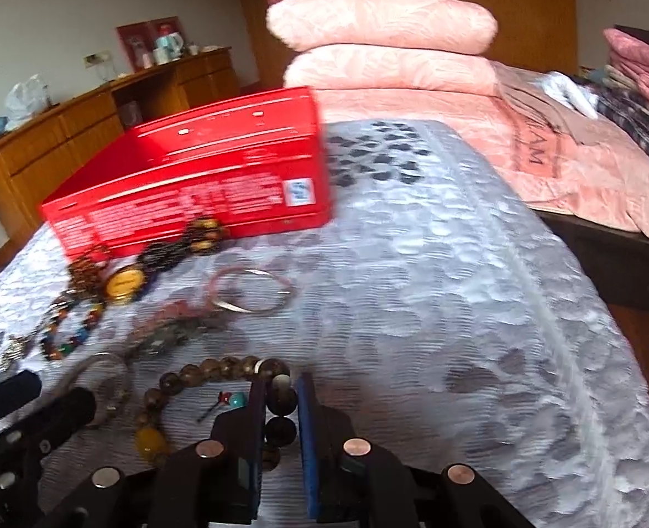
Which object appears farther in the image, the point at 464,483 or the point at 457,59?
the point at 457,59

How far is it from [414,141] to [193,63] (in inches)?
96.05

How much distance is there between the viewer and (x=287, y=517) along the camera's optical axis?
0.097 m

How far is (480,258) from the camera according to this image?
0.201 meters

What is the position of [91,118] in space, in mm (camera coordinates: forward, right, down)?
(1377, -1197, -821)

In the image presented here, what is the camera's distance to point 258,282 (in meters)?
0.205

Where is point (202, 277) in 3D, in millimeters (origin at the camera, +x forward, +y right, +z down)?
(215, -81, 8)

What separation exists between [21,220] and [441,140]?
1.750 m

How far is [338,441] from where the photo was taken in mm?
81

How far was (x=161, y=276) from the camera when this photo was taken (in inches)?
8.77

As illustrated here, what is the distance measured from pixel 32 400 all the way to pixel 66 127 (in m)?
1.750

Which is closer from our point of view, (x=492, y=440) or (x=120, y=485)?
(x=120, y=485)

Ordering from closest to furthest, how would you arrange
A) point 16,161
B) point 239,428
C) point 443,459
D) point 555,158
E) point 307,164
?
point 239,428, point 443,459, point 307,164, point 555,158, point 16,161

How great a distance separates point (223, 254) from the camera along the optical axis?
233 mm

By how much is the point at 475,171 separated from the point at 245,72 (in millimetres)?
4022

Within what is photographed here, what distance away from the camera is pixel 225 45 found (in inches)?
121.78

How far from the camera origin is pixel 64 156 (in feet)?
4.142

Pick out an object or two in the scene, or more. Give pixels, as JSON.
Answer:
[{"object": "large-bead bracelet", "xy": [215, 370]}]
